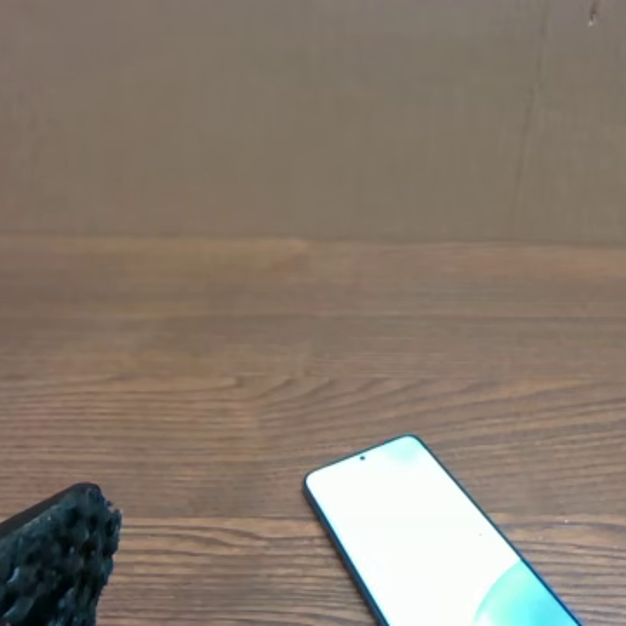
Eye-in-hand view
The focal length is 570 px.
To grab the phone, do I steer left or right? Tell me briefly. Right for the phone.
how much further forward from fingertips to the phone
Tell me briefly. Roughly 4.4 in ahead of the tips.
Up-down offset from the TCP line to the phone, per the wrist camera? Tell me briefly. 5.9 in down relative to the gripper axis.
